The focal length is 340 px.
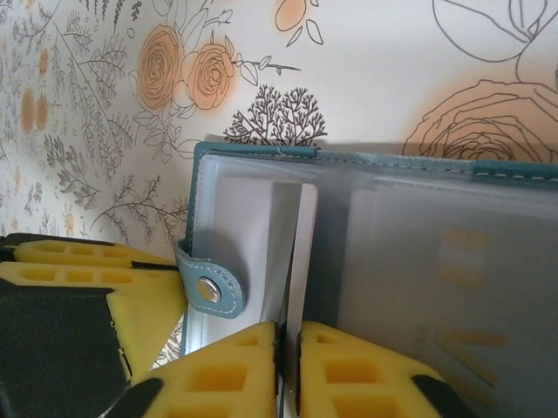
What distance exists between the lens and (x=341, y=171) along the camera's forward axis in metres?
0.092

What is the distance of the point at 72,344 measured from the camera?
0.100 metres

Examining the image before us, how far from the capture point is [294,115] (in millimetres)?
110

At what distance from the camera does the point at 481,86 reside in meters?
0.076

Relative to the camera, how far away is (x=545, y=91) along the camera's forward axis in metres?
0.069

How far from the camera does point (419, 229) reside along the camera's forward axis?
0.078 meters

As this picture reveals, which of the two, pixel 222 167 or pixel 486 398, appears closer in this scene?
pixel 486 398

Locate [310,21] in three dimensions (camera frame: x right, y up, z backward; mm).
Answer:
(9, 58, -105)

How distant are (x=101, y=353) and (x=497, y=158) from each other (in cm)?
12.1

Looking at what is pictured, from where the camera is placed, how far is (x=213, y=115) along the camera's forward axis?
0.136 m

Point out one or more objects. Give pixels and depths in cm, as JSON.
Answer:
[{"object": "white credit card", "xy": [302, 252], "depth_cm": 8.3}]

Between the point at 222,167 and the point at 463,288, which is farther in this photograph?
the point at 222,167

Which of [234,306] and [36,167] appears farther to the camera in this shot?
[36,167]

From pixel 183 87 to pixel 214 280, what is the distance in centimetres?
8.7

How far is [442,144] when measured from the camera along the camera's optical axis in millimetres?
82

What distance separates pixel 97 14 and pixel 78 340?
0.640ft

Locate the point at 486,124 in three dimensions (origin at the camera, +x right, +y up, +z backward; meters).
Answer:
(0.046, 0.019, -0.075)
